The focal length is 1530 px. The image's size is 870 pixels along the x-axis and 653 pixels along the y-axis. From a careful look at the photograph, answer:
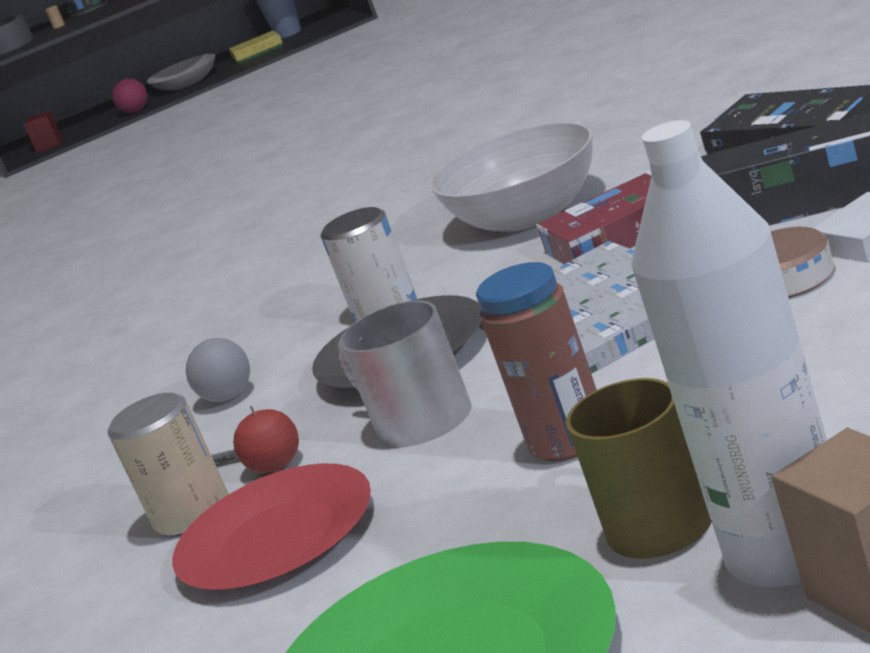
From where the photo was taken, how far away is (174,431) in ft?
4.357

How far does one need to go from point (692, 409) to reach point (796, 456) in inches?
2.84

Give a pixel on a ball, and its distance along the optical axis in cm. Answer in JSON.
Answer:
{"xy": [217, 369], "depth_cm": 155.9}

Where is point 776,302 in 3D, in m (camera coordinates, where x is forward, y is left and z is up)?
(0.942, -0.210, 0.015)

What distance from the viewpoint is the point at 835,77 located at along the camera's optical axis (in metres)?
1.858

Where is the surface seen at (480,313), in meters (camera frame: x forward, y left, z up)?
(1.230, -0.037, 0.011)

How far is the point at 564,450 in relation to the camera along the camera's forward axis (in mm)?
1243

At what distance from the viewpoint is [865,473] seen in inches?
36.25

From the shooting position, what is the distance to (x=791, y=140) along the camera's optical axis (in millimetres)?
1533

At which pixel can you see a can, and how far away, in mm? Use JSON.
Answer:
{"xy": [167, 461], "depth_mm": 1330}

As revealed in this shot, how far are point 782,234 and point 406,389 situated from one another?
1.251ft

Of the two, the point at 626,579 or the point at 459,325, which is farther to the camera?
the point at 459,325

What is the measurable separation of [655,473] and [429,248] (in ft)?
2.572

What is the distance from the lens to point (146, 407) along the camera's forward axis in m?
1.358

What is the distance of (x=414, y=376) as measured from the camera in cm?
134.0

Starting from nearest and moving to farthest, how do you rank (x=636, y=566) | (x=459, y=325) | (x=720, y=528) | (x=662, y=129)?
(x=662, y=129), (x=720, y=528), (x=636, y=566), (x=459, y=325)

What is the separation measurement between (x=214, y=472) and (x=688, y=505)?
47.4cm

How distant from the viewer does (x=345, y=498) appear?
1299mm

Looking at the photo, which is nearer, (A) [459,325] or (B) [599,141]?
(A) [459,325]
